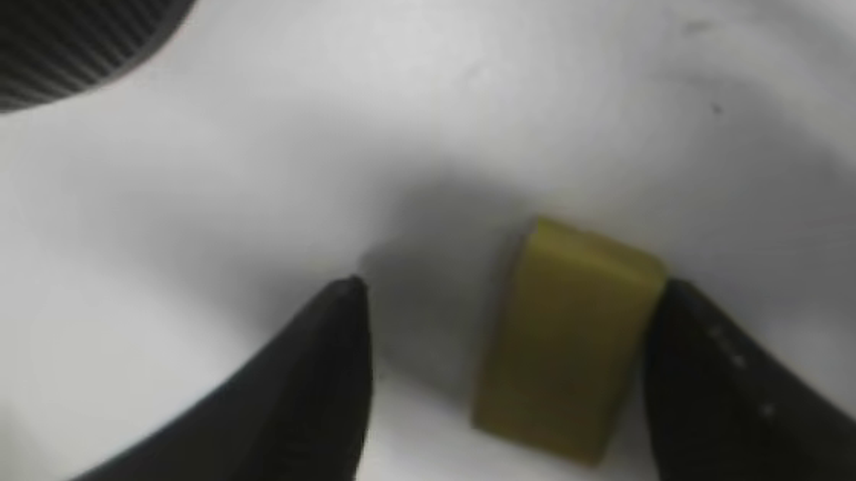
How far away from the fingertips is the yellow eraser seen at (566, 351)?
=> 0.4 inches.
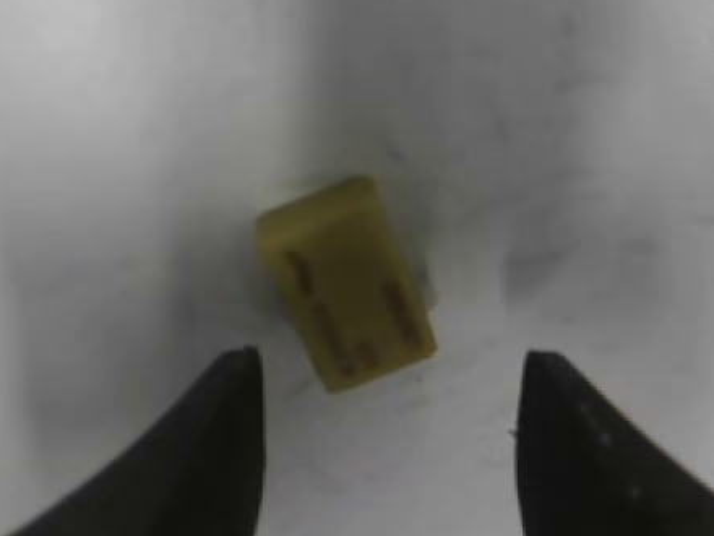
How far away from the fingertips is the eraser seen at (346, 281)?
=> 1.1 inches.
